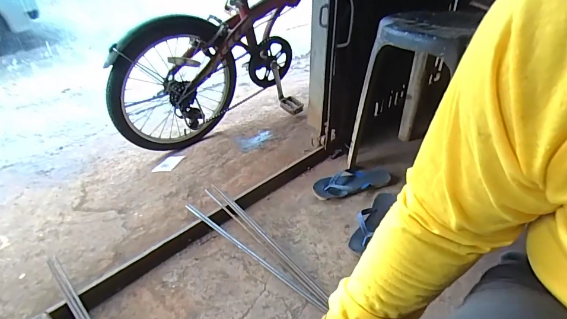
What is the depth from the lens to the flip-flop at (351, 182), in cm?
97.3
